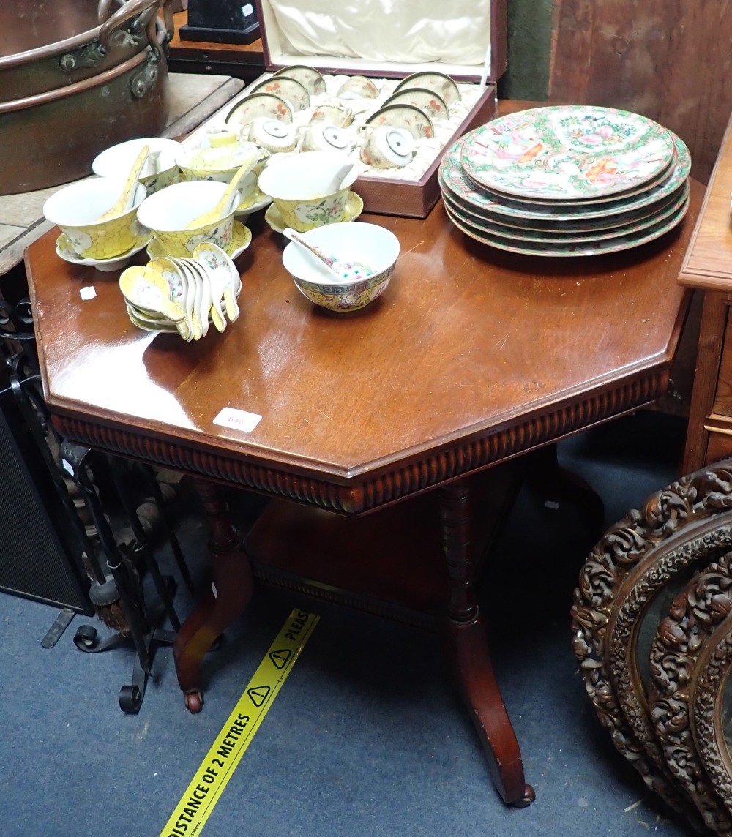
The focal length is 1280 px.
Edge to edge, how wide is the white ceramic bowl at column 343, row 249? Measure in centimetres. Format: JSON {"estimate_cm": 10.8}
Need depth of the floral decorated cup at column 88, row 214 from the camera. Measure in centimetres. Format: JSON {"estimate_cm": 135.7}
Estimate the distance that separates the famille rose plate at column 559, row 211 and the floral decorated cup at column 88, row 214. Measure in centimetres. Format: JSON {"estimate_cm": 50.0}
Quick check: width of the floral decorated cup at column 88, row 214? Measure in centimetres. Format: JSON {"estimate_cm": 11.1}
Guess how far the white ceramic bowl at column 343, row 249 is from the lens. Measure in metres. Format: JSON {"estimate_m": 1.282}
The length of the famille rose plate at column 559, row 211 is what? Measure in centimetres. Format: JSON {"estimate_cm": 22.8}
